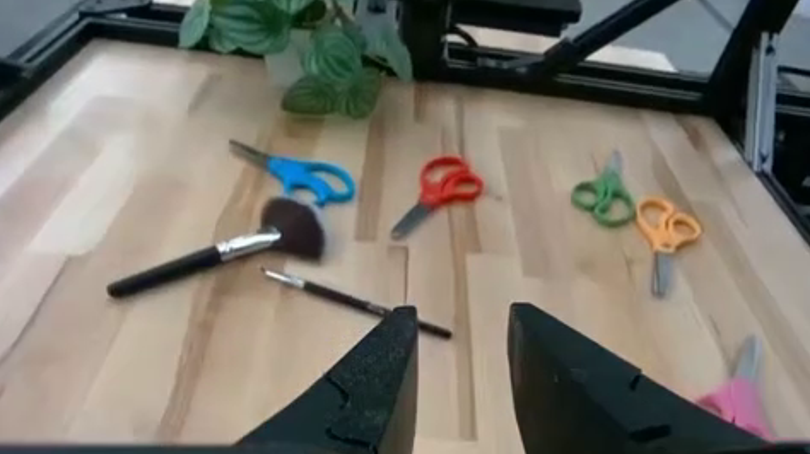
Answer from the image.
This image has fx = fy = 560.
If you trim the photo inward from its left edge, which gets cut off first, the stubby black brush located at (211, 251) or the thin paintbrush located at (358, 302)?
The stubby black brush.
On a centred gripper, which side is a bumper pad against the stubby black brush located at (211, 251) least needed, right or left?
Right.
